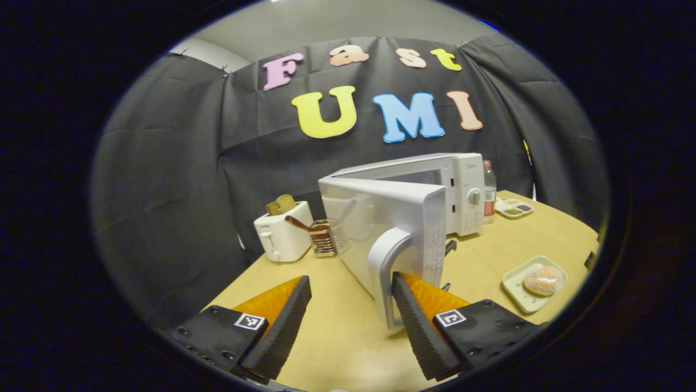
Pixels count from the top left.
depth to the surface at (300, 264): 50.7 cm
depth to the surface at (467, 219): 41.1 cm
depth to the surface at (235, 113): 79.4 cm
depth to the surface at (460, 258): 35.2 cm
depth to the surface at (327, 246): 53.7 cm
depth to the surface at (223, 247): 72.1 cm
